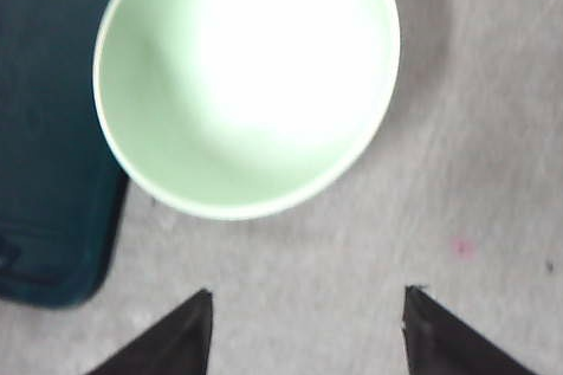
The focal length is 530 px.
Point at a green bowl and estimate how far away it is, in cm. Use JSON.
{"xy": [245, 60], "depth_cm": 28.8}
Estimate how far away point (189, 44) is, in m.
0.282
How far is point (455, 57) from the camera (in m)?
0.260
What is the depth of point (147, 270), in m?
0.279
